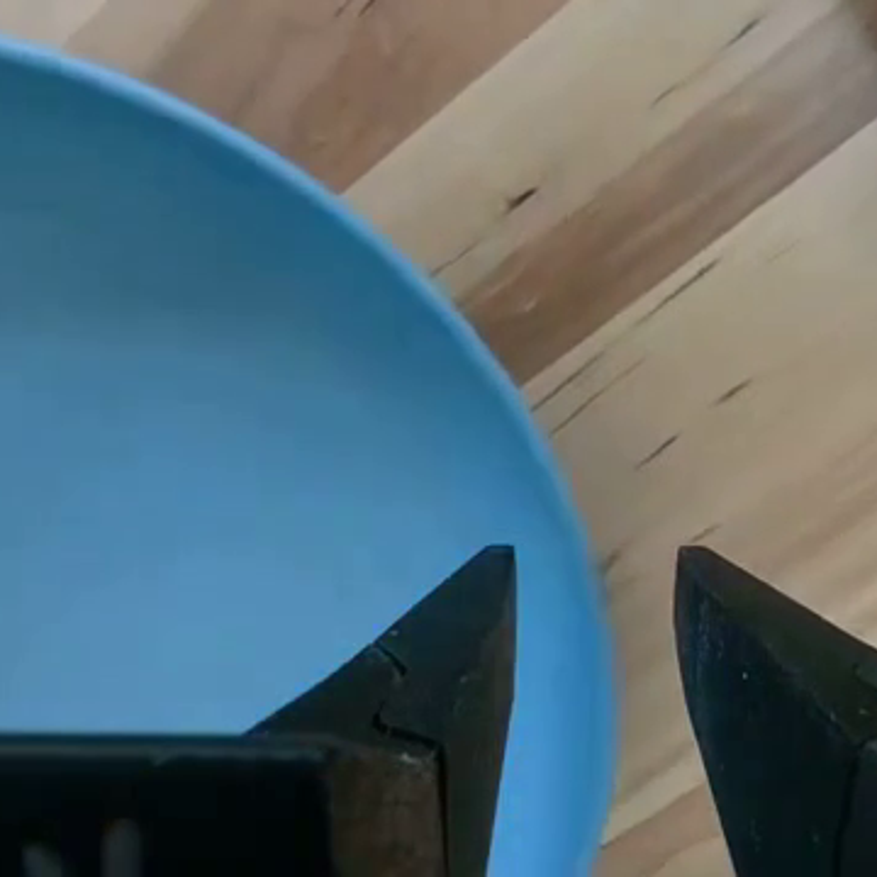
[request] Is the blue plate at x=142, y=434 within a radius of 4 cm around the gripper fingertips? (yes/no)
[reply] no
